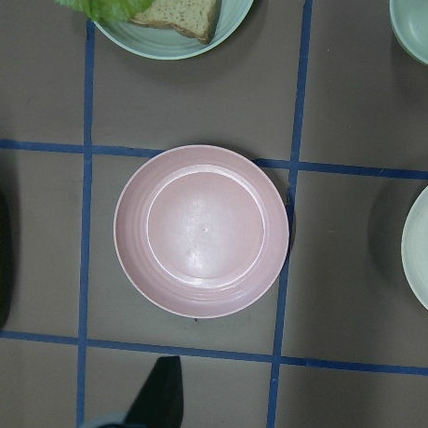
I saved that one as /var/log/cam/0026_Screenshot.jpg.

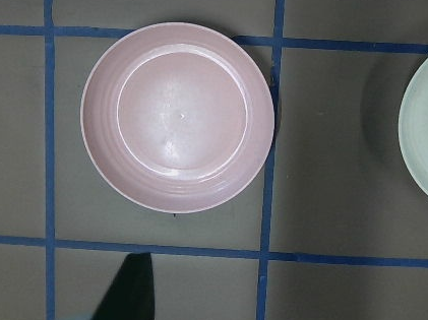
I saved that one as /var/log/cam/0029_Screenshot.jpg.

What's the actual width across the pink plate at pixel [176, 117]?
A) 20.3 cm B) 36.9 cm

A) 20.3 cm

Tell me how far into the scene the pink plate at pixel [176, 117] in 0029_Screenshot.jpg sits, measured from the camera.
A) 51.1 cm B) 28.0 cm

A) 51.1 cm

